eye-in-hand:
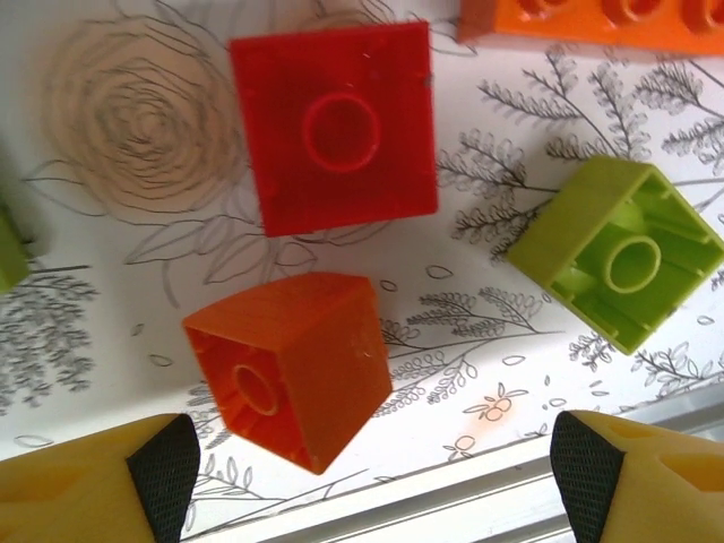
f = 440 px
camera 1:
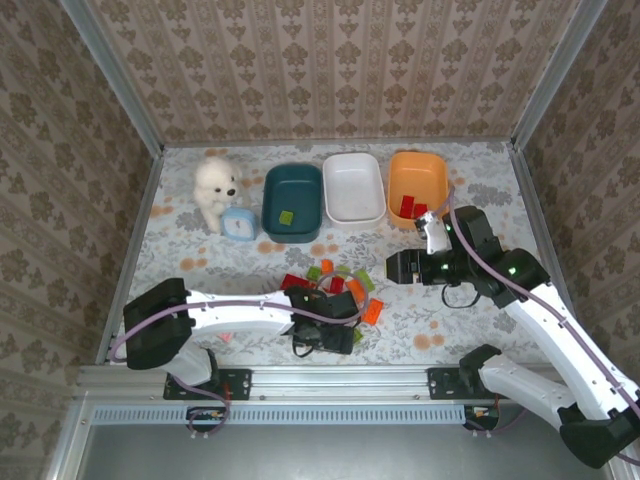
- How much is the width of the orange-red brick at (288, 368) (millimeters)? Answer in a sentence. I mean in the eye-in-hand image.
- The orange-red brick at (288, 368) has a width of 42 mm.
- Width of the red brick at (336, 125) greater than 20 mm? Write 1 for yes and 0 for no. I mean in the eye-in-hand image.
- 1
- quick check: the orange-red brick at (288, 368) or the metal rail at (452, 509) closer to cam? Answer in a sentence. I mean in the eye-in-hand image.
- Comparing the orange-red brick at (288, 368) and the metal rail at (452, 509), the smaller distance from the camera belongs to the orange-red brick.
